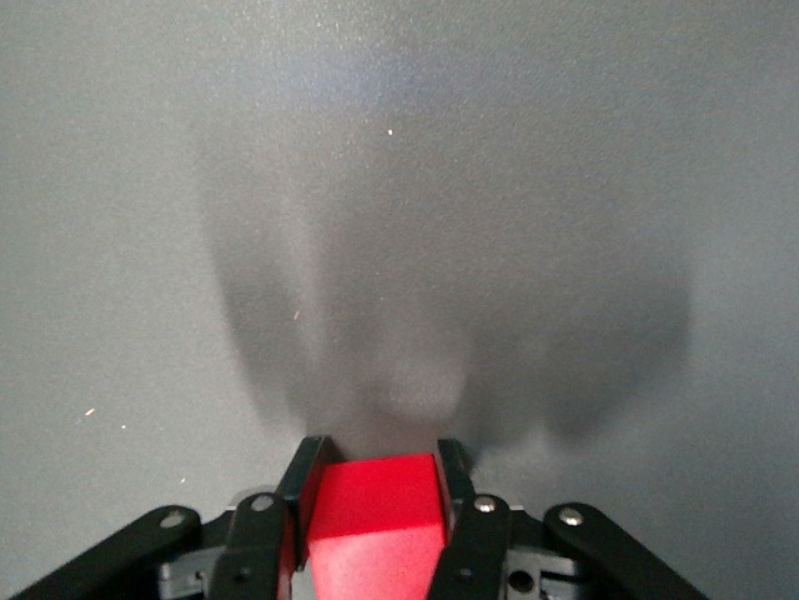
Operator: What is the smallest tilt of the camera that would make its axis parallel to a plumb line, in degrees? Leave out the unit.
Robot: 11
